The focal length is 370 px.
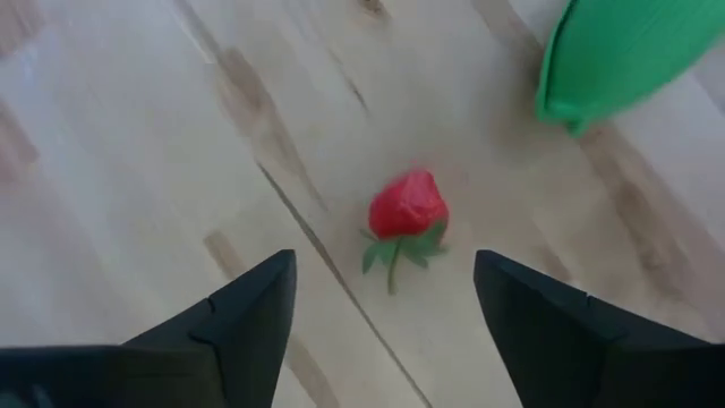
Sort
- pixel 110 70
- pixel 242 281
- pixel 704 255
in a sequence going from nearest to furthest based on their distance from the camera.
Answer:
1. pixel 242 281
2. pixel 704 255
3. pixel 110 70

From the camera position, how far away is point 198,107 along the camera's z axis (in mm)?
172

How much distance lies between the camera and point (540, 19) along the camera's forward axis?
15.6 cm

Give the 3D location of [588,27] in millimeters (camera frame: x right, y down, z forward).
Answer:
(78, -60, 125)

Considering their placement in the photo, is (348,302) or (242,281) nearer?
(242,281)

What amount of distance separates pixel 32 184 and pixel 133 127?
6.1 centimetres

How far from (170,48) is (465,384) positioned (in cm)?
20.8

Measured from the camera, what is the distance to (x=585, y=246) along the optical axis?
15.9cm

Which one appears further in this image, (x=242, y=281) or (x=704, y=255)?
(x=704, y=255)

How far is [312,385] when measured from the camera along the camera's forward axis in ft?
0.570

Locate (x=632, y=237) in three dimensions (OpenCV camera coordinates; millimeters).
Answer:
(117, 15, 157)

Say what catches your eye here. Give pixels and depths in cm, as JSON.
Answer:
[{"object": "small red strawberry", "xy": [409, 212], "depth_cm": 13.7}]

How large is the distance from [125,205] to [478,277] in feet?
0.547

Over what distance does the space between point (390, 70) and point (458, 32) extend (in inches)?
1.32

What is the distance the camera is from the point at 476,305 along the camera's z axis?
0.540 feet

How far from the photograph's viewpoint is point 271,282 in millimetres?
81

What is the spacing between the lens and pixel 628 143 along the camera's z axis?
15.5 cm

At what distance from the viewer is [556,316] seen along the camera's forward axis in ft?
0.234
